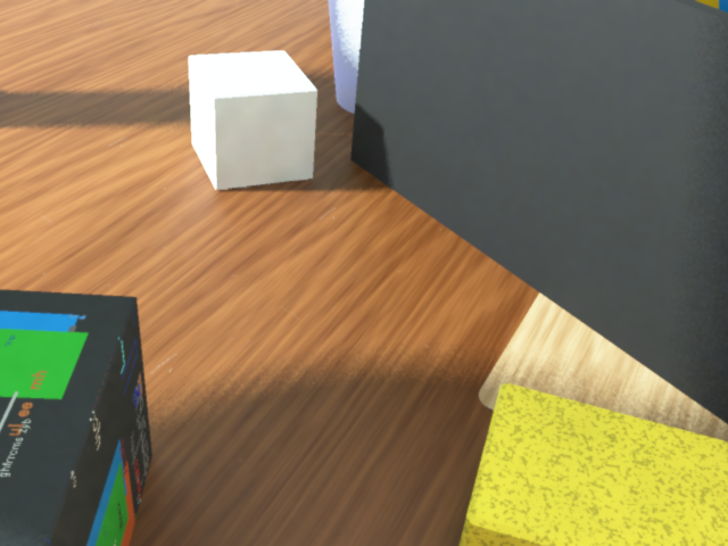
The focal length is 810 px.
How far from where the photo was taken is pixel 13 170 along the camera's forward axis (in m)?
0.504

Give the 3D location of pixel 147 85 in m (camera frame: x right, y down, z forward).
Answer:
(-0.162, -0.140, 0.619)

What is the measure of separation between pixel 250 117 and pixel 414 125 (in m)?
0.097

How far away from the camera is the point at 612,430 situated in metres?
0.312

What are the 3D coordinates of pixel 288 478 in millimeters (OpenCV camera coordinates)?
(-30, 82, 329)

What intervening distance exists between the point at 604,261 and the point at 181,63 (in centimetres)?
40.5

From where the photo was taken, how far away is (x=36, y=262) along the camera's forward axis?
1.415ft

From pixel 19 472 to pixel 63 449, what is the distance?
12mm

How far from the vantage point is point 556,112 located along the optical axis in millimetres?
397

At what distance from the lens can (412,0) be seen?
0.455m

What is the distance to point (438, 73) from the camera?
0.456 m

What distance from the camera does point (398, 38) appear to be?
0.474 metres

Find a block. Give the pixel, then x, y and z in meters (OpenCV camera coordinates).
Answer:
(253, 118), at (-0.065, -0.091, 0.485)

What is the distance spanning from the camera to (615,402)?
379 millimetres

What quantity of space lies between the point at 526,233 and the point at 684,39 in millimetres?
140
